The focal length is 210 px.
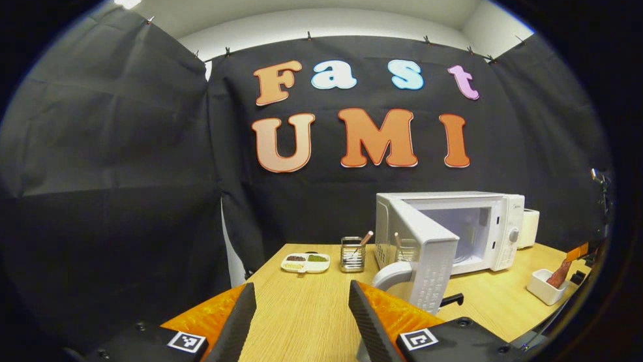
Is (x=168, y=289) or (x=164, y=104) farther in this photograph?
(x=164, y=104)

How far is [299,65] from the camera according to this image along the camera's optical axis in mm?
1045

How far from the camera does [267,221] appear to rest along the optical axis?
1081mm

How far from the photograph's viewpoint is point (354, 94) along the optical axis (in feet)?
3.229

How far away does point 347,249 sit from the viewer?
0.643 meters

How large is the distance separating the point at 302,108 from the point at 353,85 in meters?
0.311

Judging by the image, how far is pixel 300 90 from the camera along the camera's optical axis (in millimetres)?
1024

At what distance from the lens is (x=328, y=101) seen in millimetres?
996

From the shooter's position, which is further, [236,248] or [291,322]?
[236,248]

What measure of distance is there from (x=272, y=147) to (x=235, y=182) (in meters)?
0.308

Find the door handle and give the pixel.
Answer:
(392, 279)

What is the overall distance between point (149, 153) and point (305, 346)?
0.835 m

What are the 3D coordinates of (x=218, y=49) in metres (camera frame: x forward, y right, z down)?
(1.100, -0.692, -1.113)

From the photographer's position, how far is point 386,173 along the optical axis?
935 mm

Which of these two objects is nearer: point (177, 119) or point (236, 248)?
point (177, 119)

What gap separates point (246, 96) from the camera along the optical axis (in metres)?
1.055

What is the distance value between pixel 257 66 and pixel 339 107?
0.624 m

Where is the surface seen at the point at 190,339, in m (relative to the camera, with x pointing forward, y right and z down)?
(0.049, -0.052, 0.074)
